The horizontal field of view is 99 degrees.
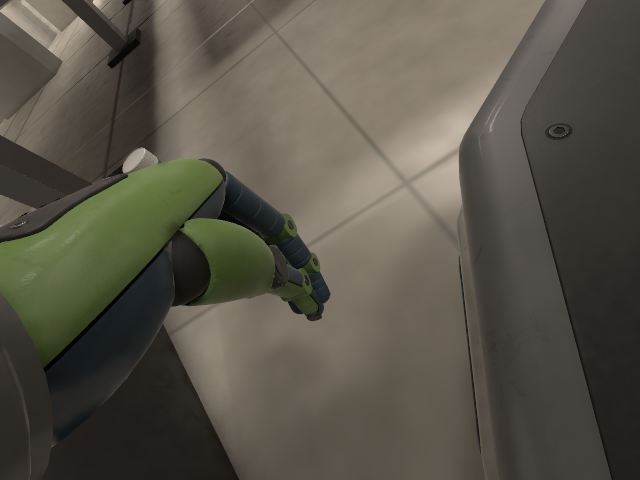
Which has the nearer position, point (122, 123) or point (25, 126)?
point (122, 123)

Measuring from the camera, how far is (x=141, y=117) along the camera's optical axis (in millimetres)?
1107

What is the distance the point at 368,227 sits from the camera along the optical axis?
433mm

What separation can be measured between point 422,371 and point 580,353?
270mm

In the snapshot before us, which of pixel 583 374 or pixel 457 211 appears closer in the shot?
pixel 583 374

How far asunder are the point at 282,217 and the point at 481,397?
0.15 metres

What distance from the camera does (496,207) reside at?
11.2 cm

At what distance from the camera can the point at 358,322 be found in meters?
0.38

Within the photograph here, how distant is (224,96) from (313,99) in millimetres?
375

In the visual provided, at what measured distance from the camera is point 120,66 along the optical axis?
64.89 inches

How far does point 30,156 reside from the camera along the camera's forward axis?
0.72m

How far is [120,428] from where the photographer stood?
1.005ft

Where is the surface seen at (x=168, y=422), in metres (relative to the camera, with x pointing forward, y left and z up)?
(0.355, 0.197, -0.238)

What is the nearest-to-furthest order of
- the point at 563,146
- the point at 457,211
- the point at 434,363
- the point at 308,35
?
1. the point at 563,146
2. the point at 434,363
3. the point at 457,211
4. the point at 308,35

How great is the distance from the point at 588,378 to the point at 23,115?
152.95 inches

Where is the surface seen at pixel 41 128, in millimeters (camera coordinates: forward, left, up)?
(1891, 1933, 774)

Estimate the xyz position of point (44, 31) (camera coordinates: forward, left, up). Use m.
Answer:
(4.494, 4.542, 3.437)

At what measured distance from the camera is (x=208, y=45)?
112.3cm

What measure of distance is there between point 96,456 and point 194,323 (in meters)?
0.25

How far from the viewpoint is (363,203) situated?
0.46 meters

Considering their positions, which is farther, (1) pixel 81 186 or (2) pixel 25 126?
(2) pixel 25 126

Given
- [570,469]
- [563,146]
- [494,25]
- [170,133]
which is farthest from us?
[170,133]

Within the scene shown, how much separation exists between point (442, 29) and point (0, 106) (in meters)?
4.18
